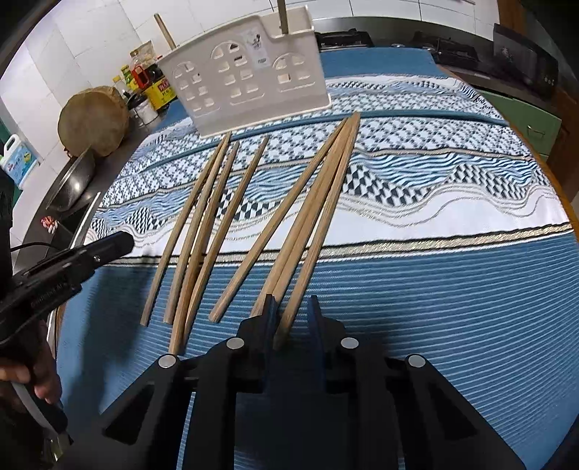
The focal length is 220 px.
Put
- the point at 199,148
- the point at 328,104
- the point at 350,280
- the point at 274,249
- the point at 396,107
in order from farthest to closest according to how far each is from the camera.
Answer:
the point at 199,148, the point at 328,104, the point at 396,107, the point at 274,249, the point at 350,280

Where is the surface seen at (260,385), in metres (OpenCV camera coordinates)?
(-0.010, 0.048, 0.066)

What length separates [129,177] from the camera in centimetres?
30.3

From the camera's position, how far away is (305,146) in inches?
8.19

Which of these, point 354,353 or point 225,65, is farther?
point 225,65

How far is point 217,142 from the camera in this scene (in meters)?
0.26

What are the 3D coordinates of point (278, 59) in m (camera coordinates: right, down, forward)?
(-0.012, -0.203, 0.179)

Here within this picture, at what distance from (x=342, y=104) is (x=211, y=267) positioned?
24.0 centimetres

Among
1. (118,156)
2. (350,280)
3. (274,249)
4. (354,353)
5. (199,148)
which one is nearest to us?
(354,353)

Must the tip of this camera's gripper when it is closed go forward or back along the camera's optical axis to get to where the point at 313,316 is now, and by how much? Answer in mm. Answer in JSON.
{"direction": "back", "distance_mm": 26}

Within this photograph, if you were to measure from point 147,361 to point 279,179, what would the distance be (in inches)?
7.72

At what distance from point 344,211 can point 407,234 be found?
4.9 cm

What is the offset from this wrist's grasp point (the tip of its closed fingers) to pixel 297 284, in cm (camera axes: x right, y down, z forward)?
(0.4, -1.3, 0.6)

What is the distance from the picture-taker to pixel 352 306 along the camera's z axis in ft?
0.41

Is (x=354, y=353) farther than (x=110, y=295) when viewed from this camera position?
No

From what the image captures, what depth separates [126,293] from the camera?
0.593 feet

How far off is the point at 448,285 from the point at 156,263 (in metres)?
0.24

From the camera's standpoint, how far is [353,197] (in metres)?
0.16

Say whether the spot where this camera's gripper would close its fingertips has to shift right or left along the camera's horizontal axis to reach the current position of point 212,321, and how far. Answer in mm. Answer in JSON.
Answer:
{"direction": "left", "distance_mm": 52}

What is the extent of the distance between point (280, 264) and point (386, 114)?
0.21 metres

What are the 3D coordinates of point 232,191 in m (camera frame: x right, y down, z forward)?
(-0.053, -0.052, 0.204)

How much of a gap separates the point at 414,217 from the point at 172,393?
169mm

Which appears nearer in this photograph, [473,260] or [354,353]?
[354,353]

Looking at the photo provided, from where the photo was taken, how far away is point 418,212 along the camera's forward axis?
0.463ft

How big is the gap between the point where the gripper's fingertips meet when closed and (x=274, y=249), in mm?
46

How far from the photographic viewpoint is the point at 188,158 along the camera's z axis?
269 millimetres

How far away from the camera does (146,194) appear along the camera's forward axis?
25.7 cm
